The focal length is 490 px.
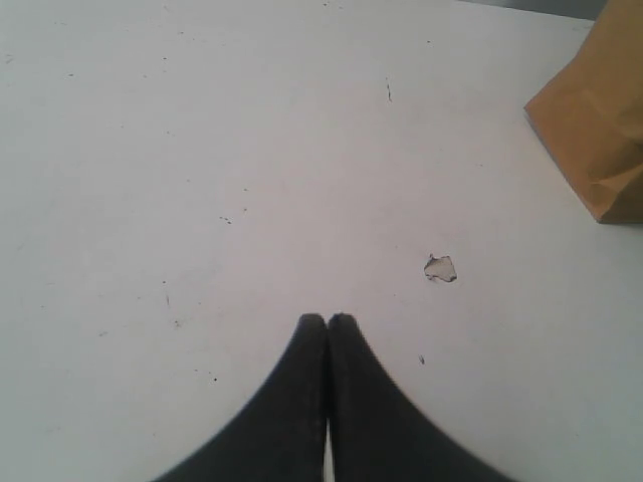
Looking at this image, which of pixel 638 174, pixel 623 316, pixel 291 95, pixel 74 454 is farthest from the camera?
pixel 291 95

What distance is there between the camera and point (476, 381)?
26.1cm

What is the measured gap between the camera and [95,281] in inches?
10.83

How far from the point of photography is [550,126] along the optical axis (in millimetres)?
416

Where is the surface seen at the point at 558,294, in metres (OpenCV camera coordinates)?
(0.150, 0.048, 0.313)

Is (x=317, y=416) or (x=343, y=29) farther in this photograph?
(x=343, y=29)

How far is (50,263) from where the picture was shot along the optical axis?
11.01 inches

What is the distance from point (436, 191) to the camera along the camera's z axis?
1.215 feet

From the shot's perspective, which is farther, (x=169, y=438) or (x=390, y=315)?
(x=390, y=315)

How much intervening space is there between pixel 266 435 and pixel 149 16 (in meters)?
0.530

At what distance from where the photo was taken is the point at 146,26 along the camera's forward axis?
496 millimetres

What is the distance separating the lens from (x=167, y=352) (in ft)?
0.820

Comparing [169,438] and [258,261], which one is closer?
[169,438]

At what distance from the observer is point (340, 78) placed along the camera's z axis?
473mm

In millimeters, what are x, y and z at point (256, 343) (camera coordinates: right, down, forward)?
(-33, 66, 260)

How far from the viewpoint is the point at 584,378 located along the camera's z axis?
0.894ft

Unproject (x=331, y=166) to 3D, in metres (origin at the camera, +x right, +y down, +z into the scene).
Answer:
(0.008, -0.040, 0.376)

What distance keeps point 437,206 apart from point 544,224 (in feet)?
0.256

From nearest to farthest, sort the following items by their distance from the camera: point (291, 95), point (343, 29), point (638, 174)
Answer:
point (638, 174), point (291, 95), point (343, 29)

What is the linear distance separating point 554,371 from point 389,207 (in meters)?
0.143

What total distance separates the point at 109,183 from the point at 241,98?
0.471ft

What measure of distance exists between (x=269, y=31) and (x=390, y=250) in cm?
31.5

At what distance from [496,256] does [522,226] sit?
0.141ft
